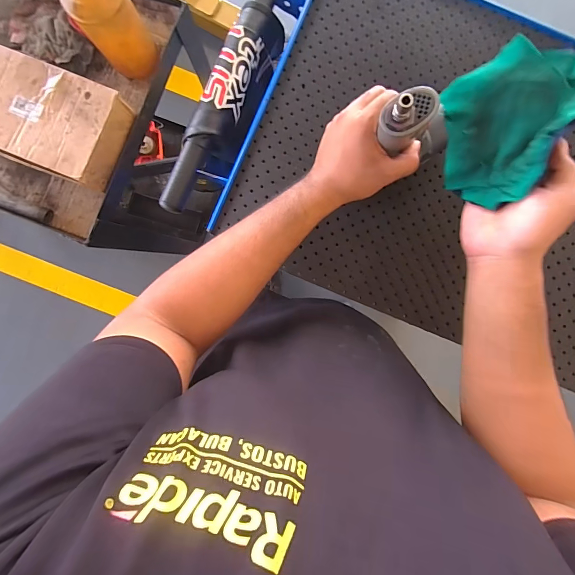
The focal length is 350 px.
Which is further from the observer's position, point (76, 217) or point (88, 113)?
point (76, 217)

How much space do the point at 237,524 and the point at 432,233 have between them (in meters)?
0.417

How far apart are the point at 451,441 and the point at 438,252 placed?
0.891 feet

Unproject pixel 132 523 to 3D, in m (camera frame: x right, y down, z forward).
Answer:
(-0.067, 0.100, 0.165)

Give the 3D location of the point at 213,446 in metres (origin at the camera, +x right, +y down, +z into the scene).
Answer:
(-0.040, 0.085, 0.202)

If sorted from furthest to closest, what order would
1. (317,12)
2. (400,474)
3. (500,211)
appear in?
1. (317,12)
2. (500,211)
3. (400,474)

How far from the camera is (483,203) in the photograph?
1.085ft

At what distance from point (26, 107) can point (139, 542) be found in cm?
64.1

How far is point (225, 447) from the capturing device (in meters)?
0.203

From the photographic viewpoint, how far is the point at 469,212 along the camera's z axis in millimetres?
344

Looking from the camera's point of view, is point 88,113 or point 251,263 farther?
point 88,113

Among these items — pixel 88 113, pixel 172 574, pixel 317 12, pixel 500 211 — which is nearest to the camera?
pixel 172 574

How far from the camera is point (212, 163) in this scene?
23.18 inches

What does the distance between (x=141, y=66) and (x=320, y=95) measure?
337 millimetres

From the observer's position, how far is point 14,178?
613 mm

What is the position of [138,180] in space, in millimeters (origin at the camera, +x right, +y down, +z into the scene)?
(-584, -431, 1323)

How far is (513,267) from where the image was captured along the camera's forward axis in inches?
11.90

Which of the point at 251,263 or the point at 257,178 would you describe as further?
the point at 257,178

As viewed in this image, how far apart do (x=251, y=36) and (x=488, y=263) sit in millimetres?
457

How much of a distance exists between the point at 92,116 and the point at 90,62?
0.159m

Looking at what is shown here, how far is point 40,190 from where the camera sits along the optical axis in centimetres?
61.5

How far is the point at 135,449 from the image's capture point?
0.203 metres

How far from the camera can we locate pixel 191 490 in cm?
18.1
